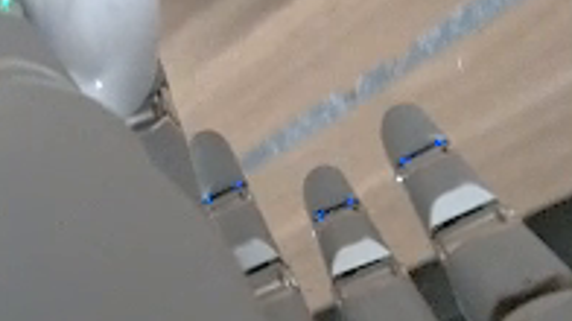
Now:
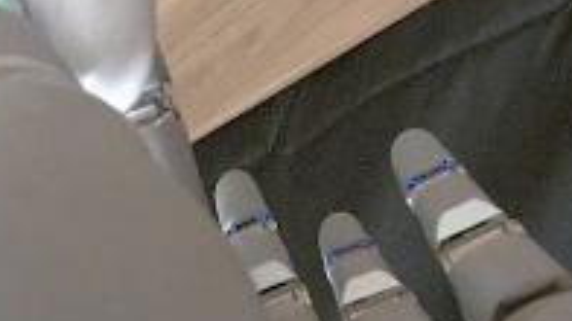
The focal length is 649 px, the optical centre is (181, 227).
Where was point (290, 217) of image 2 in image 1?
out of view
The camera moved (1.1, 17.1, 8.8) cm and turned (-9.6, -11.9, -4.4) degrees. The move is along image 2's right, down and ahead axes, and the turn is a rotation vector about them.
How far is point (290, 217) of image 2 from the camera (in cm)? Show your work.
Same point in image 1: out of view, so can't triangulate
Depth ~ 63.2 cm
